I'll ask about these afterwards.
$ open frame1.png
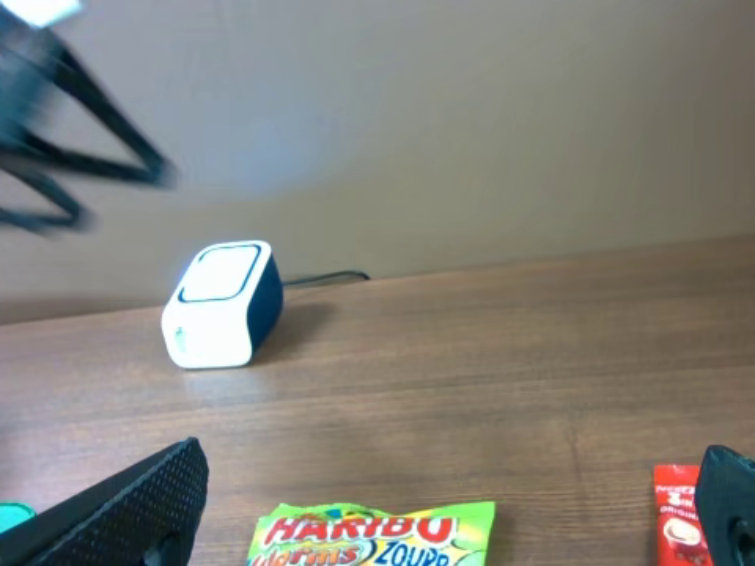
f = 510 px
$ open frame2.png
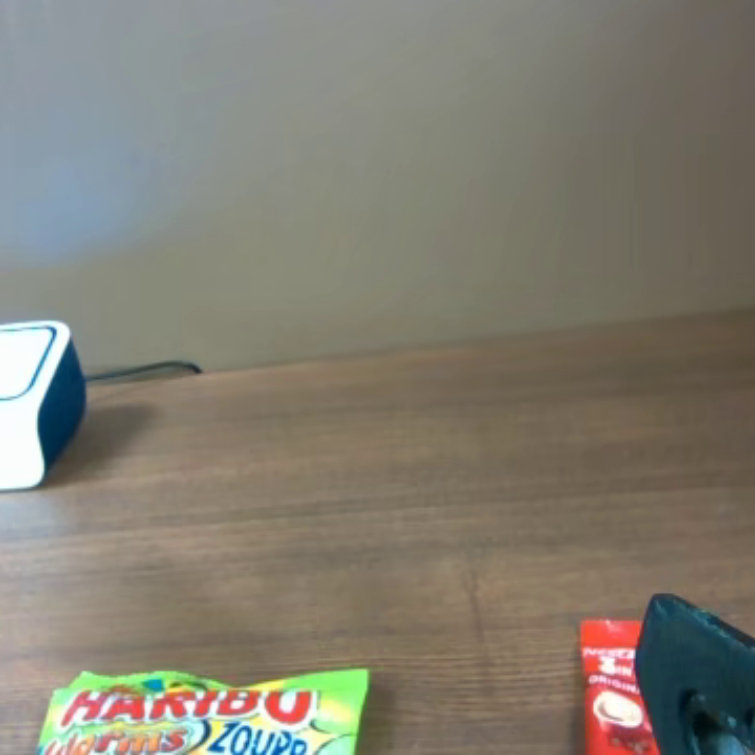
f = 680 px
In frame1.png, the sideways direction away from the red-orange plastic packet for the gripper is left.
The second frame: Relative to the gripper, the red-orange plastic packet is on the right.
